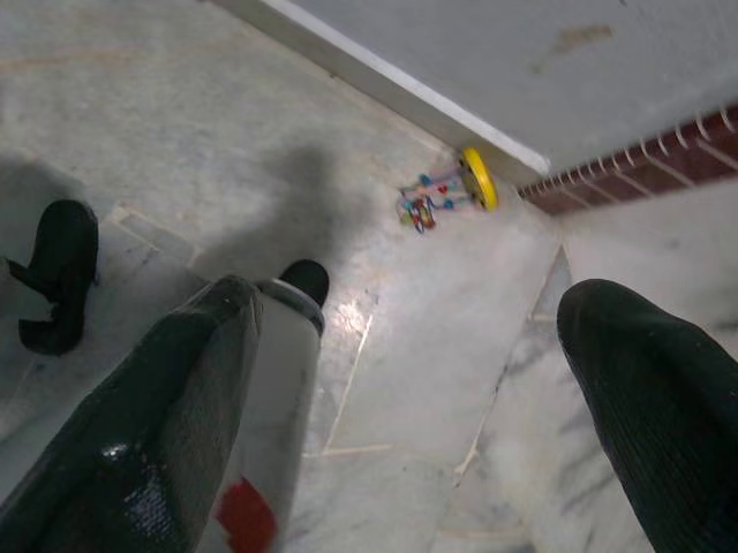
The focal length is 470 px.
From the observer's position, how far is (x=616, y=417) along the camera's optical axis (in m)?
0.080

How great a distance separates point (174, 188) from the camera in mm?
622

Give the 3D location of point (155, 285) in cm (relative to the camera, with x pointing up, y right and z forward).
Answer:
(-1.8, -28.7, 62.8)

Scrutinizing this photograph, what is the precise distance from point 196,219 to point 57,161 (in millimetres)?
189

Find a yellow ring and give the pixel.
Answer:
(479, 179)

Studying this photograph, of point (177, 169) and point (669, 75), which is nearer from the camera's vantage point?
point (669, 75)

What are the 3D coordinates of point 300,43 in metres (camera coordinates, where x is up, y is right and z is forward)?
(0.280, -0.085, 0.575)

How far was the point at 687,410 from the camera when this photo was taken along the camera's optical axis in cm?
6.2

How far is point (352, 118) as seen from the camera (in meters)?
0.625

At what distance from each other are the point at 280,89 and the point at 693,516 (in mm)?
638

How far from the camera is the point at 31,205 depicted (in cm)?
60.8

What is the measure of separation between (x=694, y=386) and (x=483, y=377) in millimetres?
635

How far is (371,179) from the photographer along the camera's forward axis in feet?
2.110

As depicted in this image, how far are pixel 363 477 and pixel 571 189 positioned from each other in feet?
1.566

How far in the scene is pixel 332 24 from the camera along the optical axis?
52.1 cm

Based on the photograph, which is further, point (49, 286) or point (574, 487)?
point (574, 487)

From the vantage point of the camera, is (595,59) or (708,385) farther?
(595,59)

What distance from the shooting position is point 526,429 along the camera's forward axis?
67.7cm
